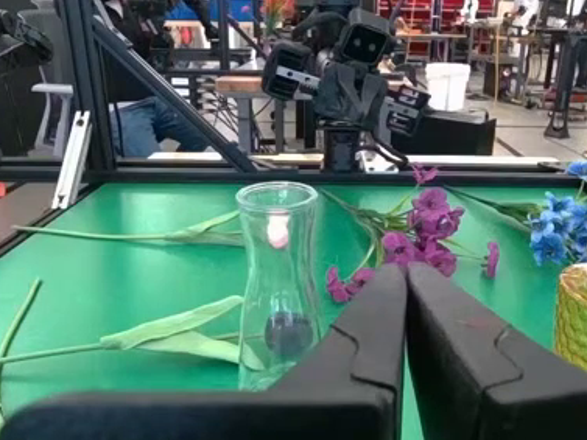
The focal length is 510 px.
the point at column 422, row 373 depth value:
8.8 cm
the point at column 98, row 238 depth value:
58.3 cm
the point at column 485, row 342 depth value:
6.7 cm
